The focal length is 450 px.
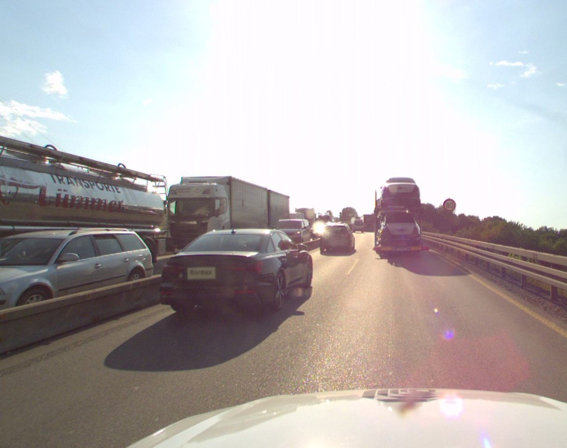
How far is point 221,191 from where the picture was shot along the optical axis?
2365cm

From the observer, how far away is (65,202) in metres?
13.7

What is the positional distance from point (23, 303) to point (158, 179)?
11.3 metres

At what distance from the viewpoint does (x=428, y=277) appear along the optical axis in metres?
12.3

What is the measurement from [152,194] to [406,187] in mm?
10302

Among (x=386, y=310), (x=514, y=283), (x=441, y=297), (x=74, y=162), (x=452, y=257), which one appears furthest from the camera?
(x=452, y=257)

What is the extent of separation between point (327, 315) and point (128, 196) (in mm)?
10808

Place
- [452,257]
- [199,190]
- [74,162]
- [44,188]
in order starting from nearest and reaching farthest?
[44,188] < [74,162] < [452,257] < [199,190]

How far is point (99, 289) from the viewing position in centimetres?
821

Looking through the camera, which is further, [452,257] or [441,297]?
[452,257]

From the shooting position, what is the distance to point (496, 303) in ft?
25.6

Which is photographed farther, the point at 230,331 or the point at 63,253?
the point at 63,253

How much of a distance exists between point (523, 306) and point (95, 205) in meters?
12.2

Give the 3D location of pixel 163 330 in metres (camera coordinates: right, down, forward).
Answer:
(-1.61, 1.51, 7.10)

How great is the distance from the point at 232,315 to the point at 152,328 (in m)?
1.13

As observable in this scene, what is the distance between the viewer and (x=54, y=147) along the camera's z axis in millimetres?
14267

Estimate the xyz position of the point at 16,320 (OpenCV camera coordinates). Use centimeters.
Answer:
(-317, 119, 661)

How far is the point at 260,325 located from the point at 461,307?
3506 mm

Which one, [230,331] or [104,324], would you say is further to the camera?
[104,324]

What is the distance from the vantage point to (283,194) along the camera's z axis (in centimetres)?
3747

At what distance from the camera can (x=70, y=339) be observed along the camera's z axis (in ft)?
22.7

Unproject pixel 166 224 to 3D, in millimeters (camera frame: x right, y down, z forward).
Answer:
(-4228, 6, 19239)

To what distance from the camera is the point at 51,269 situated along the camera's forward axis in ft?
27.6
